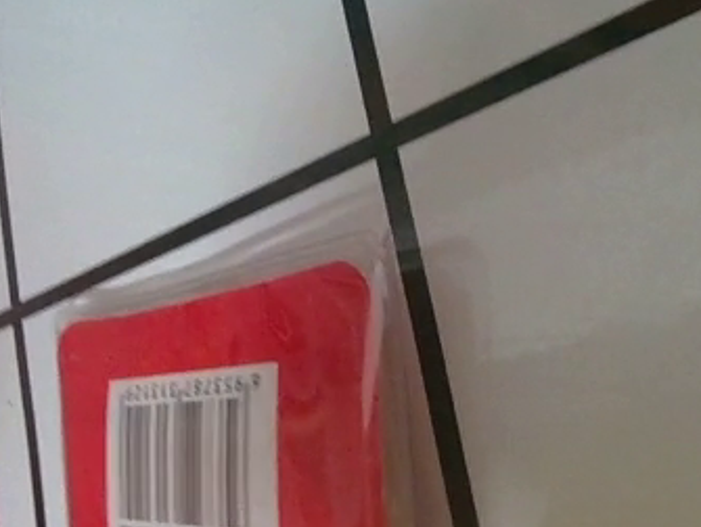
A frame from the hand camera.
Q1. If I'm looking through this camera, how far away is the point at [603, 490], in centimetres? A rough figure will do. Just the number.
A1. 10

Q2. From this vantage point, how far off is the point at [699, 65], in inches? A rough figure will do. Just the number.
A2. 4

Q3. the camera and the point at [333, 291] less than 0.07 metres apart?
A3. no

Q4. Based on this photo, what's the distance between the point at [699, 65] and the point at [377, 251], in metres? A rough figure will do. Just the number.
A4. 0.05

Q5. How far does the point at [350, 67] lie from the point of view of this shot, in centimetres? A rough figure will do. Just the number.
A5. 12

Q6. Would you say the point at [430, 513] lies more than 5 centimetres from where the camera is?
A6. yes

